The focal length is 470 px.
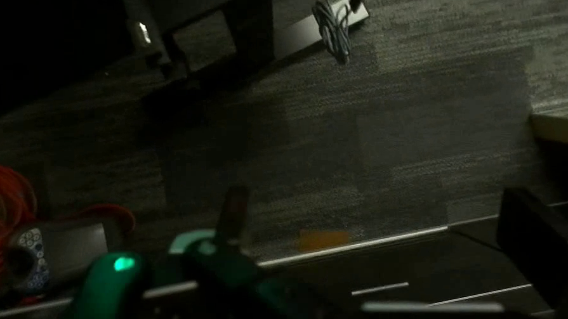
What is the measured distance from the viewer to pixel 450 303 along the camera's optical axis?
64.3 cm

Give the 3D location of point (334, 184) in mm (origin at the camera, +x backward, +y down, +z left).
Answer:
(-1261, 66, -136)

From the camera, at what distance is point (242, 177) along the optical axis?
1.26 metres

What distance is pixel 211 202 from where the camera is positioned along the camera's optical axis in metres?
1.26

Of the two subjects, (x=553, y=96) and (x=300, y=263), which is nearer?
(x=300, y=263)

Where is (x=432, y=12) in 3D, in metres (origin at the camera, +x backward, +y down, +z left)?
(-1.230, -0.396, -0.399)

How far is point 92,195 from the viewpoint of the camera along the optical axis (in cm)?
124.6

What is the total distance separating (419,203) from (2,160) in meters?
1.11

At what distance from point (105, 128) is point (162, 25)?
0.92m

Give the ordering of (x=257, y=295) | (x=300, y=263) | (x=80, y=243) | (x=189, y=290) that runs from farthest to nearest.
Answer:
1. (x=80, y=243)
2. (x=300, y=263)
3. (x=189, y=290)
4. (x=257, y=295)

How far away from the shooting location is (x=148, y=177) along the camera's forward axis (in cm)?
125.1

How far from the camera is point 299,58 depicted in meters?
1.24

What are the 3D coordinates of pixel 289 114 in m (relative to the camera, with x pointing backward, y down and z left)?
(-1.250, -0.122, -0.014)

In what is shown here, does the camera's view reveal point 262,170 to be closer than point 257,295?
No

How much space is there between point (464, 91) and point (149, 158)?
864mm

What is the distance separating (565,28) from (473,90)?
297 millimetres

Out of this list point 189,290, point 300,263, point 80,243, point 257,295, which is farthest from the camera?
point 80,243

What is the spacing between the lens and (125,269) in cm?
10.5

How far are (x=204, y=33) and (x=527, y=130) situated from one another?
2.972ft

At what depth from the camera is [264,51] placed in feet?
3.39

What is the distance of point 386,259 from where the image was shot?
0.93 meters

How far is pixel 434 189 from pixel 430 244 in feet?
1.01

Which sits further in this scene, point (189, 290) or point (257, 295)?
point (189, 290)
